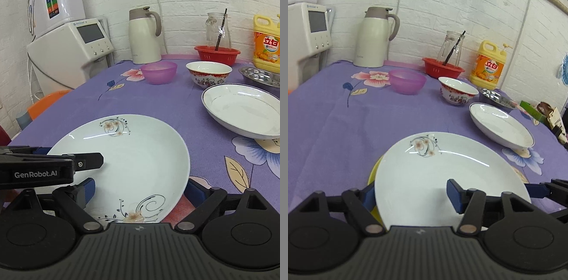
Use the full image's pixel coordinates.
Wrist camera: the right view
Estimate depth: the white rimmed deep plate @ x=501, y=125. Answer in inches. Just the number.
Answer: 15.1
Estimate depth: the purple bowl @ x=407, y=81. Answer in inches. Just the number.
Answer: 14.1
Estimate depth: the spot at pixel x=385, y=121. Answer in inches. Just the number.
Answer: 10.7
Estimate depth: the yellow detergent bottle @ x=488, y=64. Answer in inches. Just the number.
Answer: 26.2
